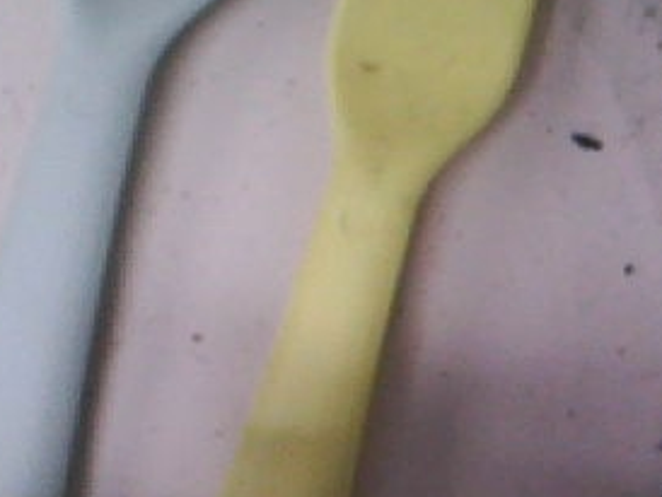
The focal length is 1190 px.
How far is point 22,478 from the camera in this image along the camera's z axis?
15.3 cm

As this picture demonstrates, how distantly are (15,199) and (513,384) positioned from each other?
70 mm

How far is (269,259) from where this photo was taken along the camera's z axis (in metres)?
0.156

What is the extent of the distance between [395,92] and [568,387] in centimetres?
4.5

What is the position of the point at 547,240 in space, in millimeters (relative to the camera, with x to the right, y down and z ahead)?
(29, -1, 156)

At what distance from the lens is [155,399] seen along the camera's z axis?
0.513 ft

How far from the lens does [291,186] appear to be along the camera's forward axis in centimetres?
15.7

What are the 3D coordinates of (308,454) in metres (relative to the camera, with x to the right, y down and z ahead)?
(-0.003, 0.026, 0.148)

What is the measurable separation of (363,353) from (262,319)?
0.015 meters

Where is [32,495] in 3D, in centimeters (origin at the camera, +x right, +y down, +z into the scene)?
(-3.8, 3.1, 15.3)

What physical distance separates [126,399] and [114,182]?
0.094 feet

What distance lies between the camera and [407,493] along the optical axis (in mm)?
155

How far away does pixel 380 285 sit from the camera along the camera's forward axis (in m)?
0.149

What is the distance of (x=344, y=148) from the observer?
0.152 m

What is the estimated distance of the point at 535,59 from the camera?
0.514ft

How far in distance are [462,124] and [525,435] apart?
0.041m

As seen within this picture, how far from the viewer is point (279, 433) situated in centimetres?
15.0
